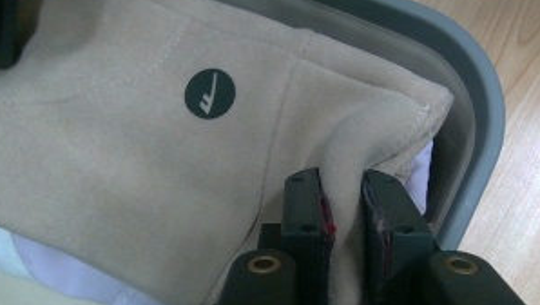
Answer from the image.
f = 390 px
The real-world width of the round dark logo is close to 0.7 inches.
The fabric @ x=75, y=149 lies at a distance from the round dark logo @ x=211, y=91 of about 1.9 inches.
